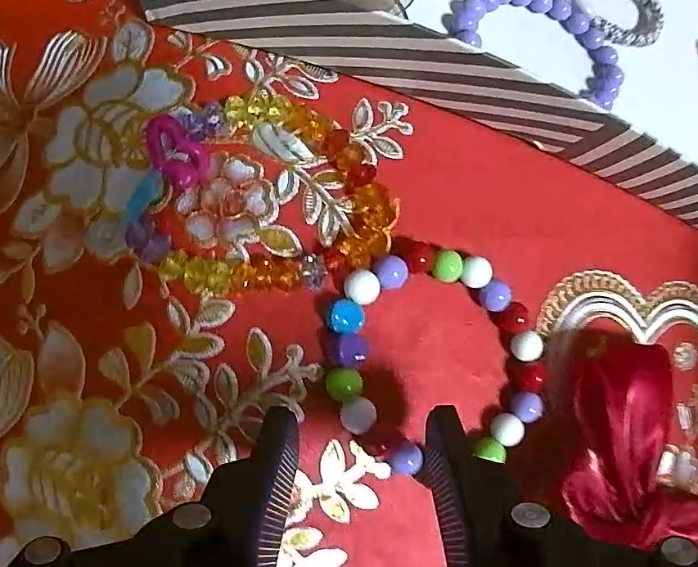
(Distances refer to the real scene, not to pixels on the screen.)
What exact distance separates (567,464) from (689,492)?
0.084 m

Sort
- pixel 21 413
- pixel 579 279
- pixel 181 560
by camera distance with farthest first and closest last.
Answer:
1. pixel 579 279
2. pixel 21 413
3. pixel 181 560

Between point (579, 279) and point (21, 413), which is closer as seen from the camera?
point (21, 413)

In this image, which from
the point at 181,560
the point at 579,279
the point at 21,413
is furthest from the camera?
the point at 579,279

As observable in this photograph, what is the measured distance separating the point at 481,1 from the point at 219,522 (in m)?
0.182

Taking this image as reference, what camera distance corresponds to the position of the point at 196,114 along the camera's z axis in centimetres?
14.2

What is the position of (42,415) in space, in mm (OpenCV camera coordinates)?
(-87, 37, 120)

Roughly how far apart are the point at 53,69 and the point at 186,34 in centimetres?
4.7

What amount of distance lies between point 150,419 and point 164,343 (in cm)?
2.1

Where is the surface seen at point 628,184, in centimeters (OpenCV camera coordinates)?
(10.2, -3.7, 16.1)

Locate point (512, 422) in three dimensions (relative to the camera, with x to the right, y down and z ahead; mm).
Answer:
(48, 41, 138)

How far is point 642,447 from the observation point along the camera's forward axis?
13.1cm

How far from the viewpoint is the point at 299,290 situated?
0.459 feet

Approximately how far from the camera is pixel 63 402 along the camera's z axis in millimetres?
122

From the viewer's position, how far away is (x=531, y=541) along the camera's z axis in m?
0.070

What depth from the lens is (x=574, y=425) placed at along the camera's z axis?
134 mm

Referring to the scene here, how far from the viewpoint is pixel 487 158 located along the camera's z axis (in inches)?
6.23

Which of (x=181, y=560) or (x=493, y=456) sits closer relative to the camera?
(x=181, y=560)

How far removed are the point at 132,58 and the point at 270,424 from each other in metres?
0.121

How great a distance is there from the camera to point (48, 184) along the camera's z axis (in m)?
0.130

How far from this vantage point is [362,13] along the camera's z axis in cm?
11.8

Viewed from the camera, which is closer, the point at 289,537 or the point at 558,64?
the point at 289,537

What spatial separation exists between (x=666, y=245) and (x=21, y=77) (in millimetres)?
244
